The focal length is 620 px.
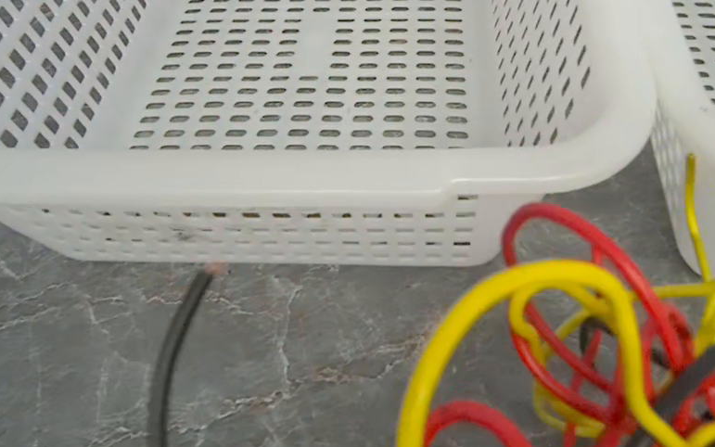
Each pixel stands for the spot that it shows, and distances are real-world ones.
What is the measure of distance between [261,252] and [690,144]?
15.9 cm

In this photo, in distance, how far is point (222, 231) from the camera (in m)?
0.233

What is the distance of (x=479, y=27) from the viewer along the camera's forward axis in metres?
0.342

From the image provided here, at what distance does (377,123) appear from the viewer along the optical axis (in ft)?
1.017

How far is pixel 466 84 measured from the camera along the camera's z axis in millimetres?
321

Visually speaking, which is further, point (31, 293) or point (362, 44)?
point (362, 44)

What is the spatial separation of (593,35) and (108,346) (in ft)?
0.709

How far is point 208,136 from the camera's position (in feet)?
1.053

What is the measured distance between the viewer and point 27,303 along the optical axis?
11.06 inches

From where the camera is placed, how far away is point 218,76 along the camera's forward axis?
0.340m

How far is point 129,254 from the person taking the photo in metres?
0.265

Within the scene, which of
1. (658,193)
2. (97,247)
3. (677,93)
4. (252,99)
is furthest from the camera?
(252,99)

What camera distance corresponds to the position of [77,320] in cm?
27.4

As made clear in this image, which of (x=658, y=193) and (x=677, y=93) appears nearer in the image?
(x=677, y=93)

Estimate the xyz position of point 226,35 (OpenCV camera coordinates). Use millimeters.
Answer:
(-75, -104, 358)

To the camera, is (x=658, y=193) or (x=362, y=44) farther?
(x=362, y=44)

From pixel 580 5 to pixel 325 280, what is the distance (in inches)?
5.74

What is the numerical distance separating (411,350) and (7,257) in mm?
185

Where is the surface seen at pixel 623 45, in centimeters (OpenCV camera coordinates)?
(8.3, -5.2, 18.5)

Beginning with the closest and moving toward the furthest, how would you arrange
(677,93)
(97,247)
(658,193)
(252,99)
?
(677,93) → (97,247) → (658,193) → (252,99)

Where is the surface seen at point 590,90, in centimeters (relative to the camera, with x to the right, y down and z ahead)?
(7.4, -4.0, 19.1)

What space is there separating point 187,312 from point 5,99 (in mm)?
112

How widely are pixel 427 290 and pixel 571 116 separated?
95 millimetres
